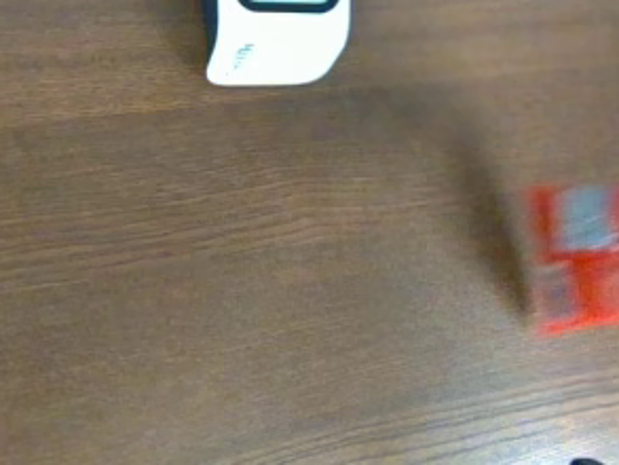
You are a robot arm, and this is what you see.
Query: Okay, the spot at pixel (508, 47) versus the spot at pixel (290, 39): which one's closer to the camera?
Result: The spot at pixel (290, 39)
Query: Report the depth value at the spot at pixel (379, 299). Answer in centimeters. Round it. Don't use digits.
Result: Fifty centimetres
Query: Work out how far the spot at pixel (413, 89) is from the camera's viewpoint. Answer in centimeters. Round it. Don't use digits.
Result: Fifty-five centimetres
